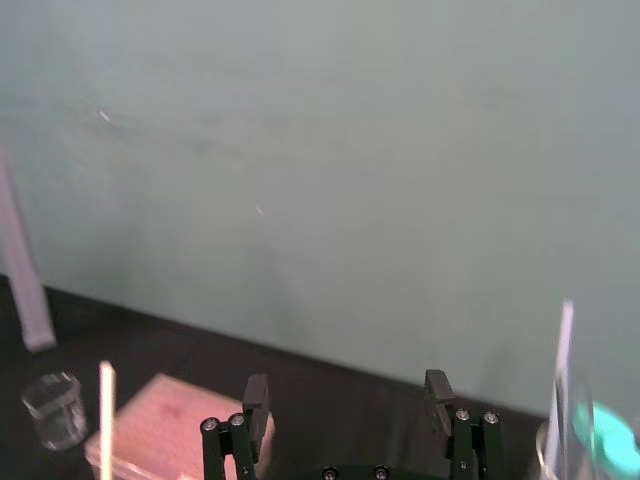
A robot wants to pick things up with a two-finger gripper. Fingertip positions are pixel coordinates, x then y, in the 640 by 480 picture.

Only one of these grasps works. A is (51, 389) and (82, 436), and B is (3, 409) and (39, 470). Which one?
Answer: A

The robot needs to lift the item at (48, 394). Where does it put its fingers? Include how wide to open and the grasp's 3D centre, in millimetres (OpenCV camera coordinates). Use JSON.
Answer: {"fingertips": [[16, 433], [97, 399]], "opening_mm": 61, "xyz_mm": [-236, 151, 348]}

